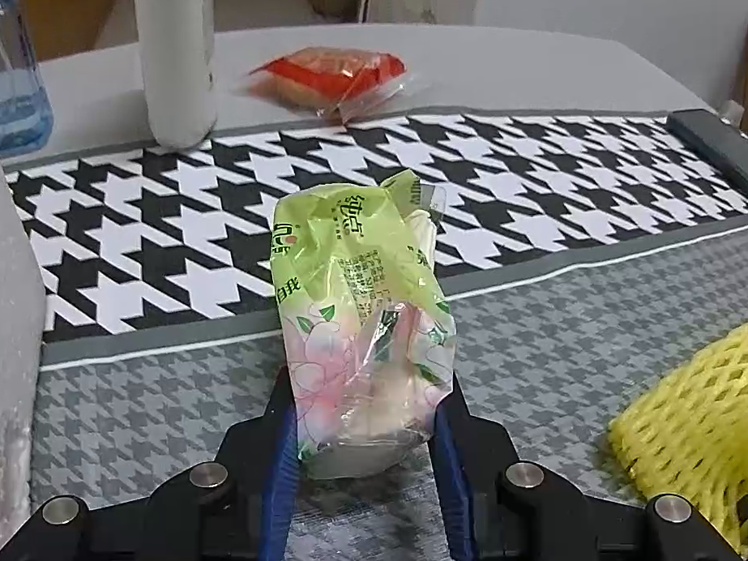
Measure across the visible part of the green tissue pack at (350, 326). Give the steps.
Actual span ≈ 3.9 cm
Edges: (282, 332), (452, 318)
Span in the image = sqrt((452 - 282)^2 + (332 - 318)^2) = 171 px
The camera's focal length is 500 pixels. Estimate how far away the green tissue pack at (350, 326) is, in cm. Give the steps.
Distance = focal length * actual span / span in the image = 500 * 3.9 / 171 = 11.4 cm
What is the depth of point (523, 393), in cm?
15.9
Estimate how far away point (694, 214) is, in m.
0.250
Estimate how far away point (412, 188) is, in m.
0.144
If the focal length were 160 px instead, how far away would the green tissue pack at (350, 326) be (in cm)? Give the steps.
Distance = focal length * actual span / span in the image = 160 * 3.9 / 171 = 3.6 cm
